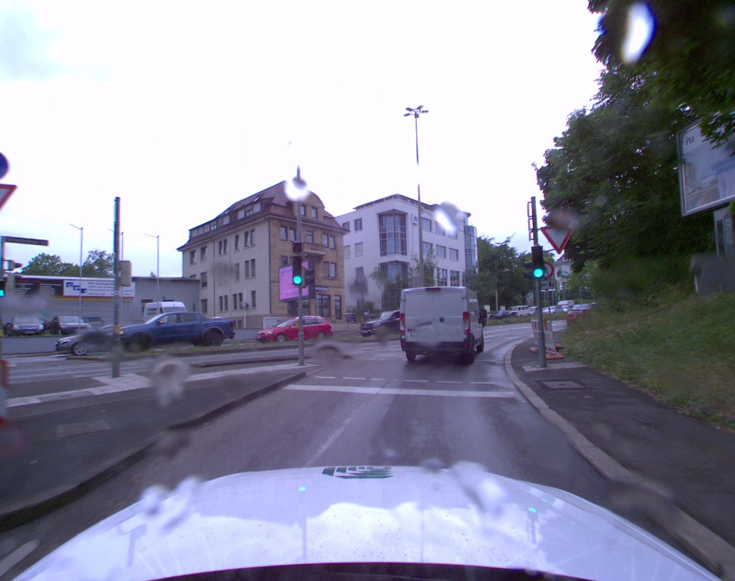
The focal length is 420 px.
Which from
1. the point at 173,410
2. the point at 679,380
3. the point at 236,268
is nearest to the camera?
the point at 173,410

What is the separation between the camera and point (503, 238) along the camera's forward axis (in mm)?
77852

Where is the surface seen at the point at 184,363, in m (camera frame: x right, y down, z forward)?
(-5.58, 2.18, 12.42)

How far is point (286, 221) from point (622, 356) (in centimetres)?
3799

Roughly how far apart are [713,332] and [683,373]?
75.4 inches

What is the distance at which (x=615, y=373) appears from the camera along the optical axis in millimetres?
8366

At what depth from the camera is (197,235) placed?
173 feet

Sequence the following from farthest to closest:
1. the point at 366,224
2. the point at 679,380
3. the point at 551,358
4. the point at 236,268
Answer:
the point at 366,224
the point at 236,268
the point at 551,358
the point at 679,380

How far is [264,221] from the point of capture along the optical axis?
1676 inches

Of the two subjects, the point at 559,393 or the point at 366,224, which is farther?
the point at 366,224

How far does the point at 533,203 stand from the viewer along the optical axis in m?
11.2

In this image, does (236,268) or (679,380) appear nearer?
(679,380)

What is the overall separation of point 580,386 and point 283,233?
4261cm

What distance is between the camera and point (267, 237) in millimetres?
42023

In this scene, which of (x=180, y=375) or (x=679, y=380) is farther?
(x=180, y=375)

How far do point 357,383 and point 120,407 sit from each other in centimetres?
428

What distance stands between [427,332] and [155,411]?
25.3ft

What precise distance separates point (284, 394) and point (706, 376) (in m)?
6.57

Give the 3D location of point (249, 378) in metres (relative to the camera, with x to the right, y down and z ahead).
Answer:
(-2.45, 1.78, 8.44)

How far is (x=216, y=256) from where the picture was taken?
48792 mm

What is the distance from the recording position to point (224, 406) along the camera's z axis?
6.19 metres

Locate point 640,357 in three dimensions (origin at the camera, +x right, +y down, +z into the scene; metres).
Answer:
(5.05, 1.23, 8.06)

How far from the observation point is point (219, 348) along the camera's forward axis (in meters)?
17.0
